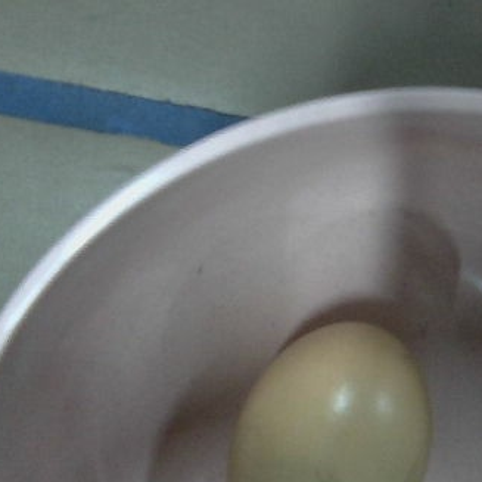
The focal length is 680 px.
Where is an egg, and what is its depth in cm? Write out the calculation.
Location: (330, 444)
Edge pixels: (235, 433), (426, 465)
Apparent size = √((426 - 235)² + (465 - 433)²) = 194 px
Physical size ≈ 4.0 cm
Depth = focal length · physical size / apparent size = 680 · 4.0 / 194 = 14.0 cm
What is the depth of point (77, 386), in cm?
12.8
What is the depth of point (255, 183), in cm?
12.0
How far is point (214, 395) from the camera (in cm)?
15.9
